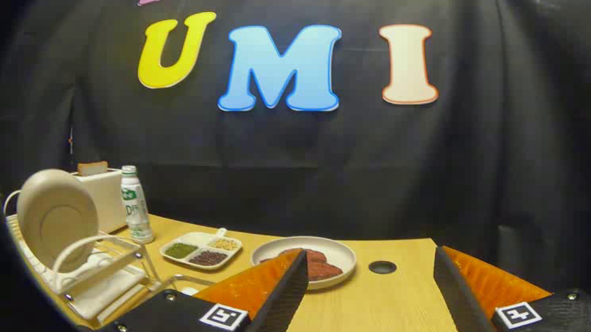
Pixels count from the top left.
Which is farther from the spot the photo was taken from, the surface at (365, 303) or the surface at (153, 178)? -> surface at (153, 178)
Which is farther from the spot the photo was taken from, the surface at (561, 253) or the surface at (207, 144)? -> surface at (207, 144)
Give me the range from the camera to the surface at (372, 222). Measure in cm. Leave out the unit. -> 69.7
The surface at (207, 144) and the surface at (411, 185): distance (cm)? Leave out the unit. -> 60.7
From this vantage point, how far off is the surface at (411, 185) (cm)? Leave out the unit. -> 67.3
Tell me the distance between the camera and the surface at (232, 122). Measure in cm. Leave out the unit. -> 74.0
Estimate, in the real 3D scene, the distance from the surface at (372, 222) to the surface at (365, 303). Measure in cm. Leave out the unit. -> 38.9
